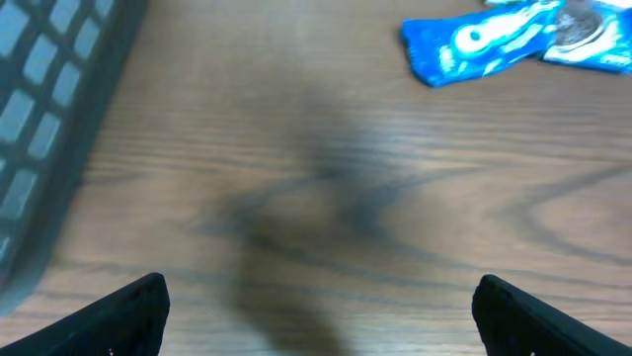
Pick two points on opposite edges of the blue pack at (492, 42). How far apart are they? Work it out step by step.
Actual span ≈ 10.6 cm
Endpoints: (410, 55), (554, 33)
Span in the image = √((554 − 410)² + (55 − 33)²) = 146 px
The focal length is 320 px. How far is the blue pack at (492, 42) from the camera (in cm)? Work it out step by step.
Depth = focal length × actual span / span in the image = 320 × 10.6 / 146 = 23.2 cm
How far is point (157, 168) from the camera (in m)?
0.235
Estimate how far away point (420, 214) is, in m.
0.224
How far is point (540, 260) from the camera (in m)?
0.212
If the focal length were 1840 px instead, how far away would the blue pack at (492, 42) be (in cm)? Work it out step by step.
Depth = focal length × actual span / span in the image = 1840 × 10.6 / 146 = 133.6 cm
